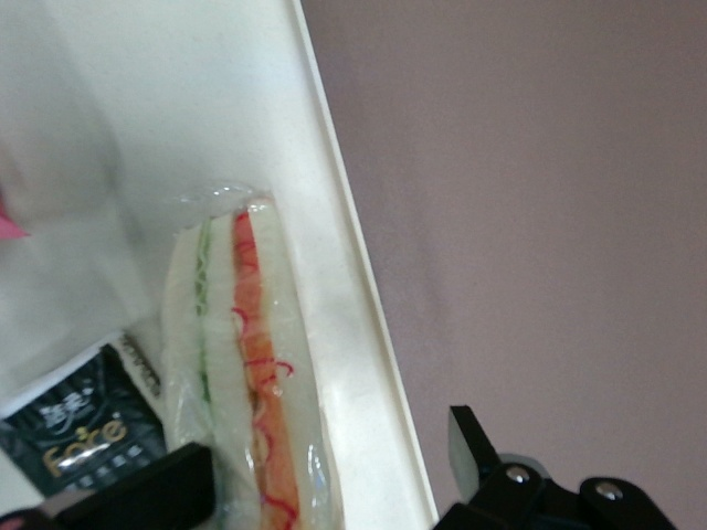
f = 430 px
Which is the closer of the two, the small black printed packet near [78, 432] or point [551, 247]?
the small black printed packet near [78, 432]
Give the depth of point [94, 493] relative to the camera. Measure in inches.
roughly 3.6 inches
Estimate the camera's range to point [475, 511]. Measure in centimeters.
roughly 8.0 centimeters
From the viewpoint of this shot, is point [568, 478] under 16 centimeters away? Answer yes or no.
no
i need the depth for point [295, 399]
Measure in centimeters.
roughly 14.9 centimeters
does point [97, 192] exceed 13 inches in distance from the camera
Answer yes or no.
no
